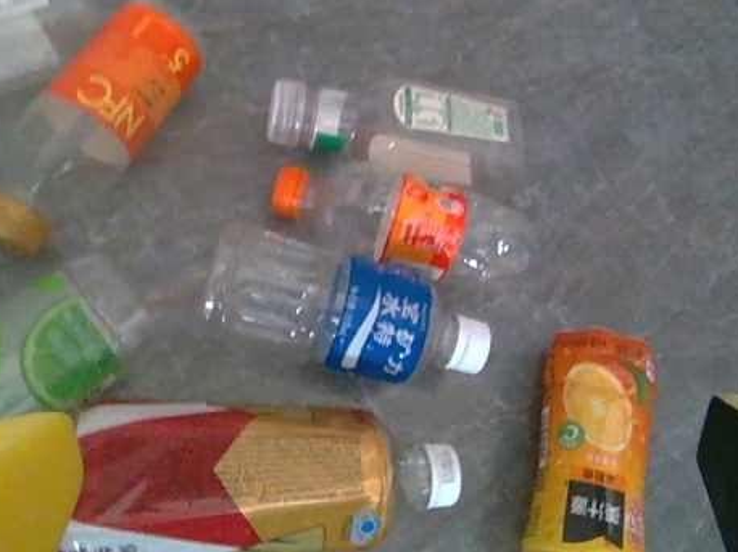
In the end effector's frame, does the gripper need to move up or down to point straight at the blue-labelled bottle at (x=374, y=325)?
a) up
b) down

b)

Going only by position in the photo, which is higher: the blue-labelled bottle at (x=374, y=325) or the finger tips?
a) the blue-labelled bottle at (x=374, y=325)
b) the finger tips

a)

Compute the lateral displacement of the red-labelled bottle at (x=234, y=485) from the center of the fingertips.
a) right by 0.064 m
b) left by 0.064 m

b)

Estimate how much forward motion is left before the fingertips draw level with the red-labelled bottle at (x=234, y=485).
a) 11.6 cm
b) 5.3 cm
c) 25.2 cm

a)

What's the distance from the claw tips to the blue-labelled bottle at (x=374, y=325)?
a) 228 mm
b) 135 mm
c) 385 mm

a)

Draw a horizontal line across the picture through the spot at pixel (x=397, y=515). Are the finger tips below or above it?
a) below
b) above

b)

